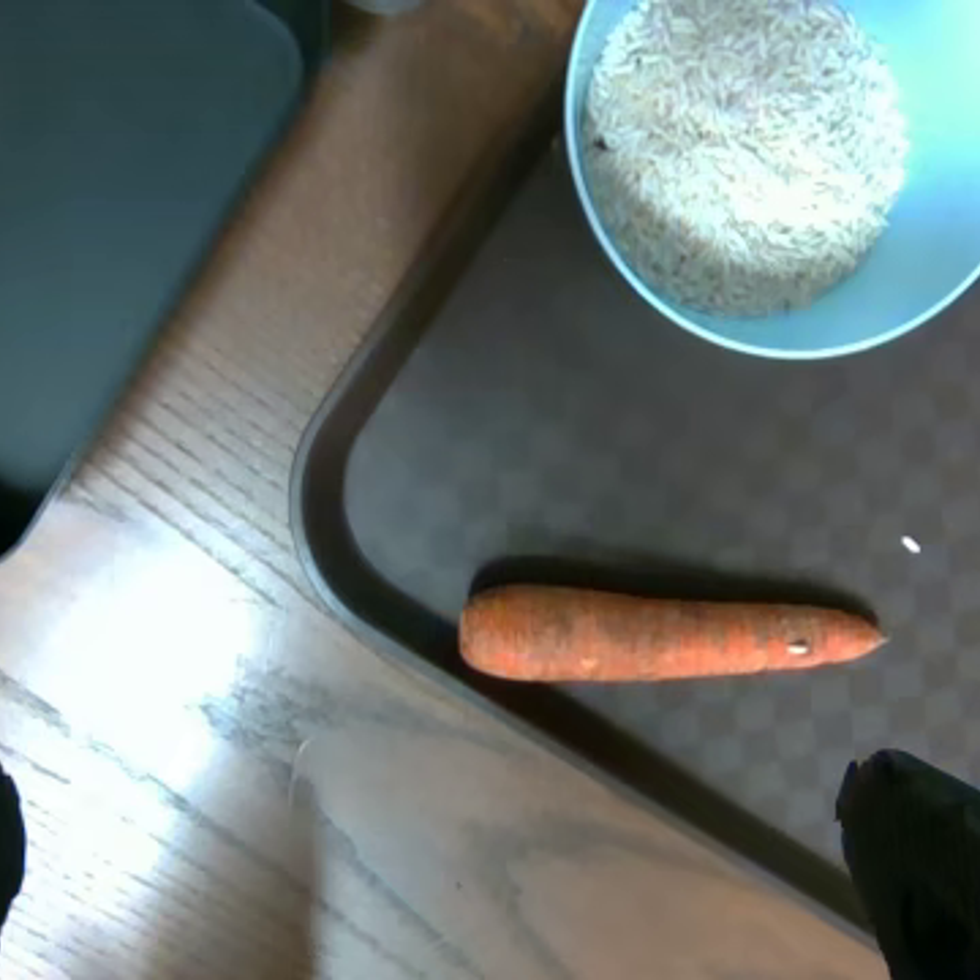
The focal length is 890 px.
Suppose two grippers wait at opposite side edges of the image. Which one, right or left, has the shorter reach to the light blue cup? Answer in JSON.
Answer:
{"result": "right"}
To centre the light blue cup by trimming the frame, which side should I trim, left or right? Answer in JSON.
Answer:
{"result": "left"}
